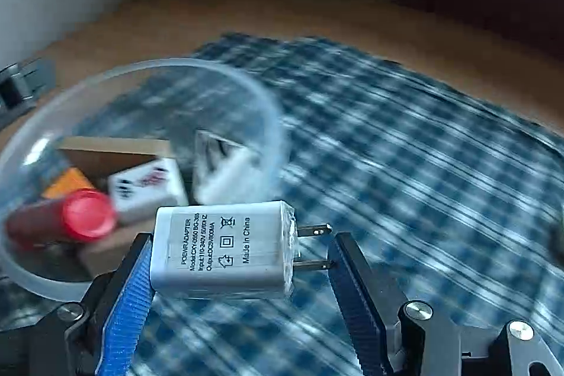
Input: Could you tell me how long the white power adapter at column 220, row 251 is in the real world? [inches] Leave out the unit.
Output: 1.8
